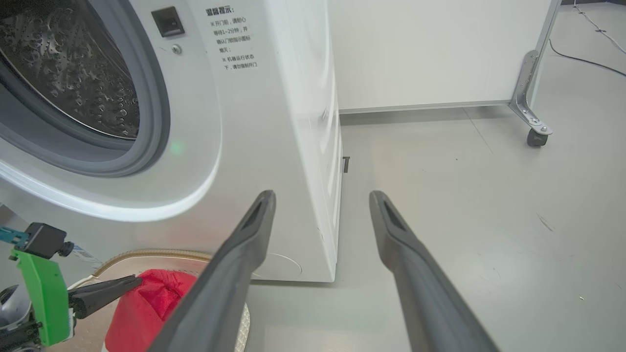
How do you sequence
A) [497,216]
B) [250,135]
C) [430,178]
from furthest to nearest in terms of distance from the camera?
1. [430,178]
2. [497,216]
3. [250,135]

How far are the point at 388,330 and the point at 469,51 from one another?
781 mm

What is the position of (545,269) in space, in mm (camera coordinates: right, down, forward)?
(435, 140, 427)

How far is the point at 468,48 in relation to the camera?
67.4 cm

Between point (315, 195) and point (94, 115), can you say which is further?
point (94, 115)

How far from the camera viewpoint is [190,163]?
30.3 centimetres

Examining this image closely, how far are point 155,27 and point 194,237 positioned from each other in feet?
0.950

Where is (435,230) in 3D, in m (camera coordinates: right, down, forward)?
(0.274, 0.080, 0.532)

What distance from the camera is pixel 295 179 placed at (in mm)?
281

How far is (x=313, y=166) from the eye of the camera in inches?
11.85

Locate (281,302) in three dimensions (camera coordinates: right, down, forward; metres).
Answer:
(-0.062, 0.213, 0.470)

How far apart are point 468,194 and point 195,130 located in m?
0.616

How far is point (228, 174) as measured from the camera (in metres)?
0.284

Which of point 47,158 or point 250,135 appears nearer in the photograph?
point 250,135

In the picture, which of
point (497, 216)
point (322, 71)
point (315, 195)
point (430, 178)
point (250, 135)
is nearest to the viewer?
point (250, 135)

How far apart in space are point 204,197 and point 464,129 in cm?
84.0

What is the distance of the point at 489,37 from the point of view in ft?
2.128

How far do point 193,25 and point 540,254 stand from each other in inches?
25.71

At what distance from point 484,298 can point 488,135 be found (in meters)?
0.562

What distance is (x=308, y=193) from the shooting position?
11.65 inches

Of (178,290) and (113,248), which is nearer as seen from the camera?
(178,290)

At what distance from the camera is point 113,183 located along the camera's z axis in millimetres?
346

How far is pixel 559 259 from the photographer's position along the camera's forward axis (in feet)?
1.423
